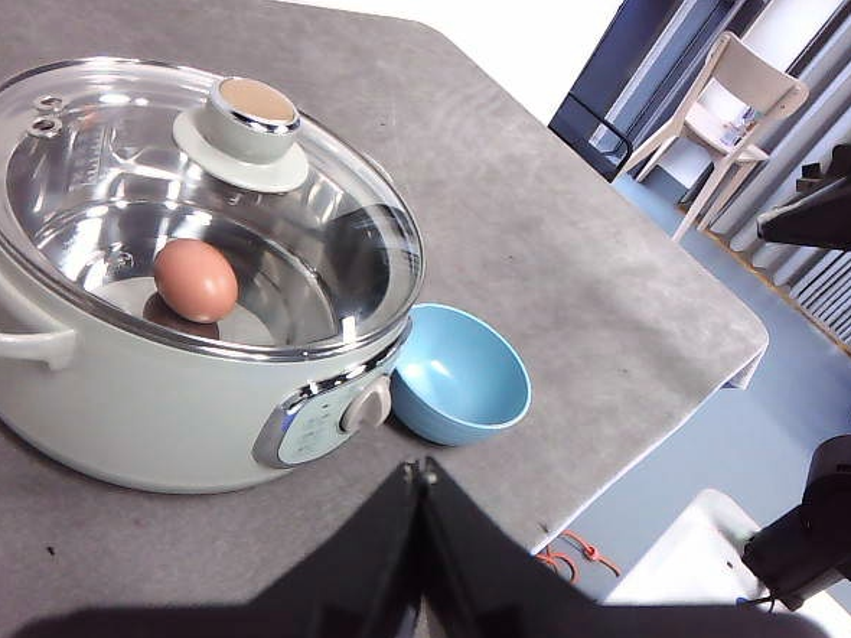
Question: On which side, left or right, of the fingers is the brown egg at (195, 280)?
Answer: Left.

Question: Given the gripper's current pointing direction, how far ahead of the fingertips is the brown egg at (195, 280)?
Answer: Approx. 25.6 centimeters.

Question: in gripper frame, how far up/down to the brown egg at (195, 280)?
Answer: Down: 2.6 centimeters.

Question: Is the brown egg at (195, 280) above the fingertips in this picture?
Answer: Yes.

